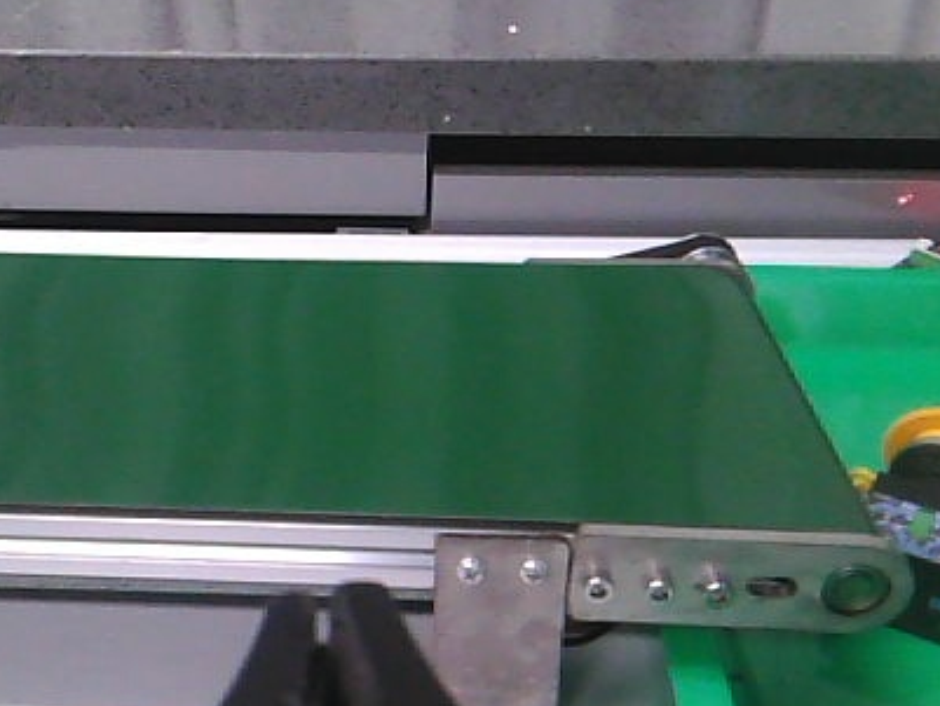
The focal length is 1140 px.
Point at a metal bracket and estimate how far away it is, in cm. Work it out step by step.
Location: (500, 587)
Endpoints: (434, 635), (561, 635)
Apparent size = 561 − 434 = 127 px
Physical size ≈ 3.3 cm
Depth = focal length × physical size / apparent size = 1140 × 3.3 / 127 = 29.6 cm
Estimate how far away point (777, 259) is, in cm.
57.6
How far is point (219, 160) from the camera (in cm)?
60.9
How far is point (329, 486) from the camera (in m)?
0.304
